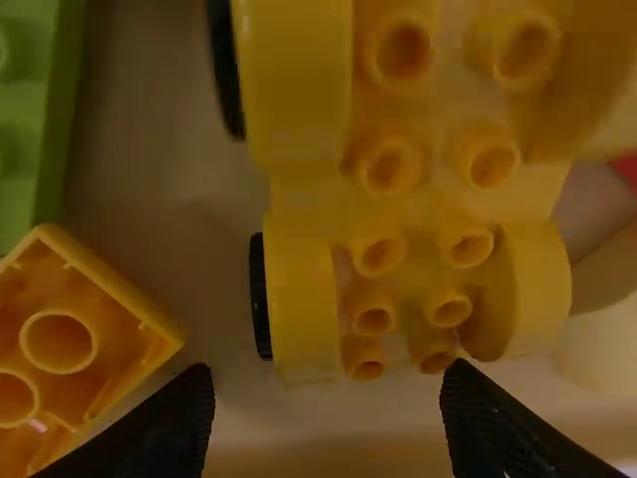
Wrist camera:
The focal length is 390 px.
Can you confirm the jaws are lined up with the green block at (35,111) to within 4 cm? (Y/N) N
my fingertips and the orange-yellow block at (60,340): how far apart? 5.8 cm
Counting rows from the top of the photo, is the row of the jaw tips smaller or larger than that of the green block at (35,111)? larger
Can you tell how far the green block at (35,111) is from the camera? 6.7 cm
